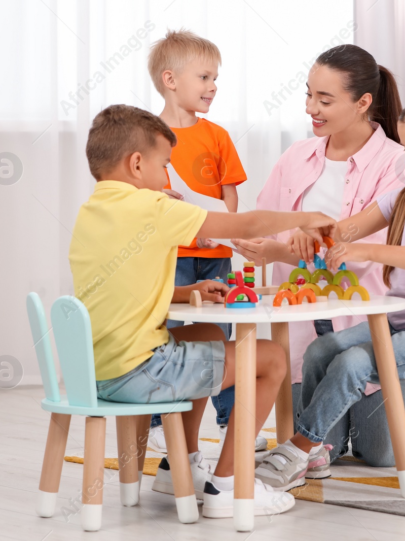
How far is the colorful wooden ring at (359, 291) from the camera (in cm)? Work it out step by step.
Edge pixels: (343, 294), (369, 295)
Real span ≈ 6.2 cm
Span in pixels = √((369 − 343)² + (295 − 294)²) = 26 px
Focal length ≈ 1720 px
Depth = focal length × real span ÷ span in pixels = 1720 × 6.2 ÷ 26 = 410.2 cm
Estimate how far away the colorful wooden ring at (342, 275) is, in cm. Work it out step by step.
Edge pixels: (332, 281), (359, 284)
Real span ≈ 6.8 cm
Span in pixels = √((359 − 332)² + (284 − 281)²) = 27 px
Depth = focal length × real span ÷ span in pixels = 1720 × 6.8 ÷ 27 = 433.2 cm
